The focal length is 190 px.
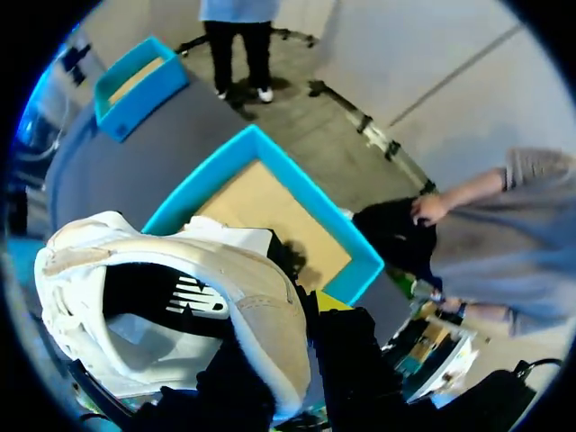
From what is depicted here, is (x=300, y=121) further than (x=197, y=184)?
Yes

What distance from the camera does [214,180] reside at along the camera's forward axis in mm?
370

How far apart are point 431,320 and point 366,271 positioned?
120.2 cm

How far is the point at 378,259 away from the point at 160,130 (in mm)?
672

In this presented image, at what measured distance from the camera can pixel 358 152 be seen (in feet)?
4.564

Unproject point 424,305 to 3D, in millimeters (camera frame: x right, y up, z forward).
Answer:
(886, -605, 1053)

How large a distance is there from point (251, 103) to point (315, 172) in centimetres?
78.1

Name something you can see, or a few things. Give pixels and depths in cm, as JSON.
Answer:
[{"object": "shoebox", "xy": [271, 193], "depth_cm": 44.7}]

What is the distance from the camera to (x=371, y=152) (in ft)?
4.654

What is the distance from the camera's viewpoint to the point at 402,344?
40.52 inches

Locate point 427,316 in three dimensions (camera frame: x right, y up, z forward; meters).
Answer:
(0.999, -0.753, 1.118)

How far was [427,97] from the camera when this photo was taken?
31.09 inches

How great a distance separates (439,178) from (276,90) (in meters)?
1.577

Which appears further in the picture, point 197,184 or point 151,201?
point 151,201

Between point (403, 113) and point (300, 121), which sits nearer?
point (403, 113)

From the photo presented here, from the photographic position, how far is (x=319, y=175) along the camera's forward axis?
1.305 m

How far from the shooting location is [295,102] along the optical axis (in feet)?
4.367

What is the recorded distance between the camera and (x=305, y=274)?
0.447 m
